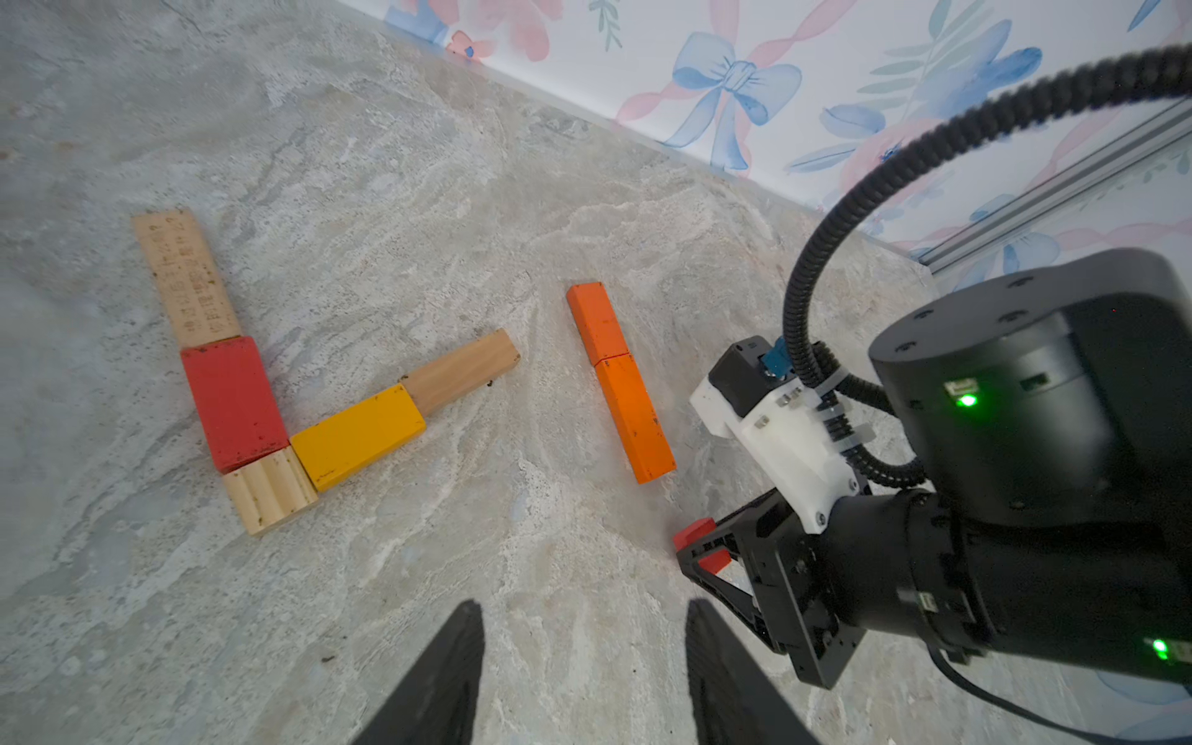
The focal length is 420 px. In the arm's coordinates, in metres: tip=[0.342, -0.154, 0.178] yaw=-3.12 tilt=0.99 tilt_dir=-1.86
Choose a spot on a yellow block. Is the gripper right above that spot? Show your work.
Yellow block: pixel (359, 436)
Spot straight below the gripper: (460, 603)
Error right in the picture ≈ -0.065 m
Error up in the picture ≈ 0.076 m
Picture right, in the arm's axes = (cos(yaw), sin(yaw)) = (cos(-3.12), sin(-3.12)) = (-1.000, -0.022)
Picture up, in the arm's axes = (-sin(yaw), cos(yaw)) = (0.022, -1.000)
Move = error right * picture right + error up * picture up = -0.065 * (-1.000, -0.022) + 0.076 * (0.022, -1.000) = (0.067, -0.075) m
Target = tip + move = (0.342, -0.154) + (0.067, -0.075) = (0.409, -0.229) m
Length of the move = sqrt(0.067^2 + (-0.075)^2) = 0.101 m
Lined up (within 0.02 m)? 0.101 >= 0.02, so no
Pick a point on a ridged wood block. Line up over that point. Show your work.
Ridged wood block: pixel (270, 490)
Spot straight below the gripper: (460, 603)
Error right in the picture ≈ -0.098 m
Error up in the picture ≈ 0.046 m
Picture right, in the arm's axes = (cos(yaw), sin(yaw)) = (cos(-3.12), sin(-3.12)) = (-1.000, -0.022)
Picture up, in the arm's axes = (-sin(yaw), cos(yaw)) = (0.022, -1.000)
Move = error right * picture right + error up * picture up = -0.098 * (-1.000, -0.022) + 0.046 * (0.022, -1.000) = (0.099, -0.044) m
Target = tip + move = (0.342, -0.154) + (0.099, -0.044) = (0.441, -0.198) m
Length of the move = sqrt(0.099^2 + (-0.044)^2) = 0.108 m
Lined up already (within 0.02 m)? 0.108 >= 0.02, so no
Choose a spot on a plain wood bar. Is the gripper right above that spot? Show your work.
Plain wood bar: pixel (187, 277)
Spot straight below the gripper: (460, 603)
Error right in the picture ≈ -0.160 m
Error up in the picture ≈ 0.142 m
Picture right, in the arm's axes = (cos(yaw), sin(yaw)) = (cos(-3.12), sin(-3.12)) = (-1.000, -0.022)
Picture up, in the arm's axes = (-sin(yaw), cos(yaw)) = (0.022, -1.000)
Move = error right * picture right + error up * picture up = -0.160 * (-1.000, -0.022) + 0.142 * (0.022, -1.000) = (0.163, -0.138) m
Target = tip + move = (0.342, -0.154) + (0.163, -0.138) = (0.505, -0.292) m
Length of the move = sqrt(0.163^2 + (-0.138)^2) = 0.214 m
Lined up (within 0.02 m)? 0.214 >= 0.02, so no
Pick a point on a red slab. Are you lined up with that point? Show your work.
Red slab: pixel (231, 403)
Spot straight below the gripper: (460, 603)
Error right in the picture ≈ -0.123 m
Error up in the picture ≈ 0.084 m
Picture right, in the arm's axes = (cos(yaw), sin(yaw)) = (cos(-3.12), sin(-3.12)) = (-1.000, -0.022)
Picture up, in the arm's axes = (-sin(yaw), cos(yaw)) = (0.022, -1.000)
Move = error right * picture right + error up * picture up = -0.123 * (-1.000, -0.022) + 0.084 * (0.022, -1.000) = (0.125, -0.081) m
Target = tip + move = (0.342, -0.154) + (0.125, -0.081) = (0.467, -0.235) m
Length of the move = sqrt(0.125^2 + (-0.081)^2) = 0.149 m
Lined up (within 0.02 m)? 0.149 >= 0.02, so no
